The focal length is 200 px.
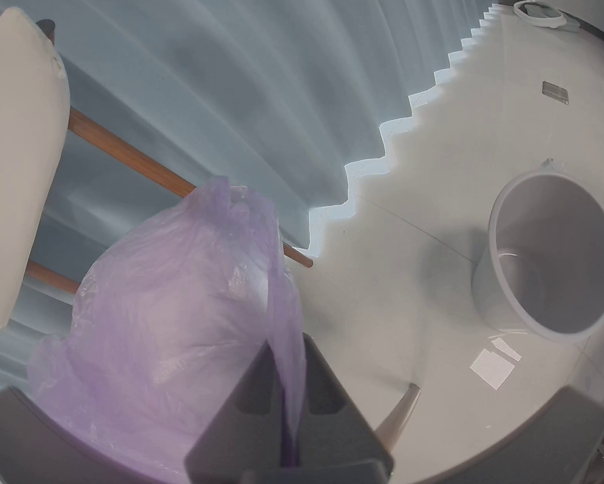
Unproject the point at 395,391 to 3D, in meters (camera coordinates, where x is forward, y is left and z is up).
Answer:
(0.363, -0.210, -0.325)

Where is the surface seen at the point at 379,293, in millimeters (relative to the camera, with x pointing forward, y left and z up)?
(477, -191, -127)

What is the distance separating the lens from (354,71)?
388 mm

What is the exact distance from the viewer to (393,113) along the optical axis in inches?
23.38

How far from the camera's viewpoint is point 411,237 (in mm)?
489

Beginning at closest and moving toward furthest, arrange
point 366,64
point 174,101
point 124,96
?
1. point 124,96
2. point 174,101
3. point 366,64

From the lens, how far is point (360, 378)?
41.1 centimetres

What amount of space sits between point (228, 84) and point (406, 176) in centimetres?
55.5

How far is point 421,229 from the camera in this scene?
1.592 feet

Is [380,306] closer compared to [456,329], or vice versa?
[456,329]

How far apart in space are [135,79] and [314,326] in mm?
658

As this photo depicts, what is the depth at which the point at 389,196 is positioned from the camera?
57.2 centimetres

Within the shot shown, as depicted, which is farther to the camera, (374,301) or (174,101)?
(374,301)

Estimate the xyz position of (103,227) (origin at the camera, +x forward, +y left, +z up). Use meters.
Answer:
(0.282, 0.388, 0.023)

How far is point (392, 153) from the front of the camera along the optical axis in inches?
25.04

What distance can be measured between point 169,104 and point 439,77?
3.130 feet

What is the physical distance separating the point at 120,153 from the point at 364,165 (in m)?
0.681

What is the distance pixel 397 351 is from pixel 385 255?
0.772ft

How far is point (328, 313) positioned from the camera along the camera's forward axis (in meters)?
0.522

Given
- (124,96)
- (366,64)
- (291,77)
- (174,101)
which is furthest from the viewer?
(366,64)

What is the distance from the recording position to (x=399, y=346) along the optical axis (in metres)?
0.402

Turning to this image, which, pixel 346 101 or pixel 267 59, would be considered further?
pixel 346 101

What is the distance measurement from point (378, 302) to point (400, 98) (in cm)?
64.5
